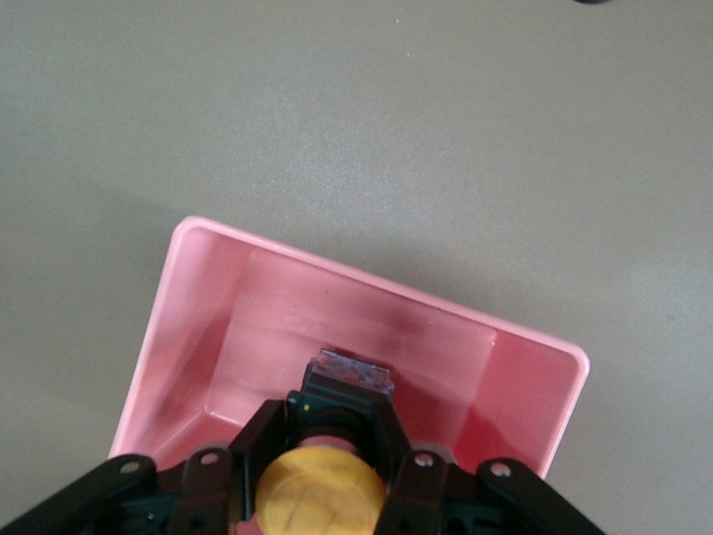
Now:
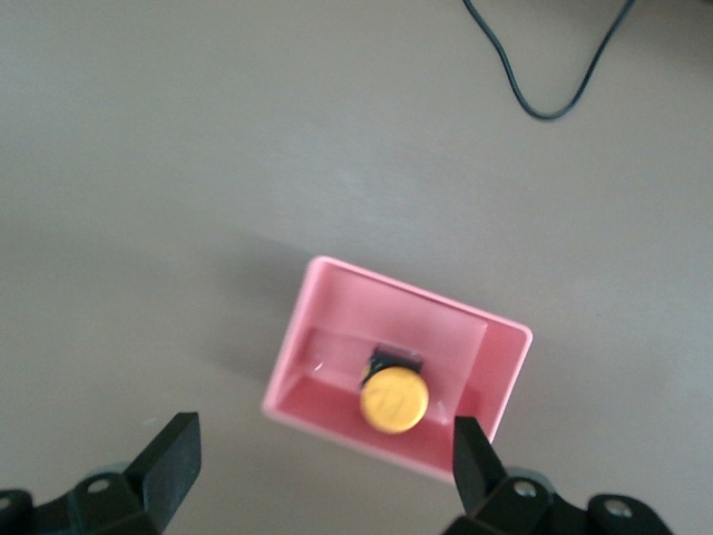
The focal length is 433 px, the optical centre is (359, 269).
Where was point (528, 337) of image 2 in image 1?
[582, 364]
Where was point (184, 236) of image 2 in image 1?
[13, 198]
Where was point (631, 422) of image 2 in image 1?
out of view
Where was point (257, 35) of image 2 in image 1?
out of view
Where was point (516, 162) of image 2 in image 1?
[542, 70]
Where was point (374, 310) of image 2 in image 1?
[317, 312]
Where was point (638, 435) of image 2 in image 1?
out of view
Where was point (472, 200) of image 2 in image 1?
[472, 133]
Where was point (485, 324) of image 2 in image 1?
[493, 334]
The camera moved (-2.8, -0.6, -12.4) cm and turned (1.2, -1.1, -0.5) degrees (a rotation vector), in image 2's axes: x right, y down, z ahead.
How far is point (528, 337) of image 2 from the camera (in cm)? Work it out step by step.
In image 1: (582, 364)
Lens distortion: small
Without the rotation = (582, 364) rotated by (-1.2, 1.1, 0.5) degrees = (593, 377)
Parallax in x = 593 - 528 = 65 px
Pixels from centre = 593 - 359 = 234 px
Depth = (focal length * move right - pixels from centre * move ahead) / parallax = (433 * (-2.8) - 234 * (-12.4)) / 65 = (-1212.4 - (-2901.6)) / 65 = 1689.2 / 65 = 26.0 cm
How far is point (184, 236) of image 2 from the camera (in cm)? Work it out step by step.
In image 1: (13, 198)
Lens distortion: small
Without the rotation = (13, 198) rotated by (-1.2, 1.1, 0.5) degrees = (28, 205)
Parallax in x = 28 - 184 = -156 px
Pixels from centre = 28 - 359 = -331 px
Depth = (focal length * move right - pixels from centre * move ahead) / parallax = (433 * (-2.8) - (-331) * (-12.4)) / (-156) = (-1212.4 - 4104.4) / (-156) = -5316.8 / (-156) = 34.1 cm
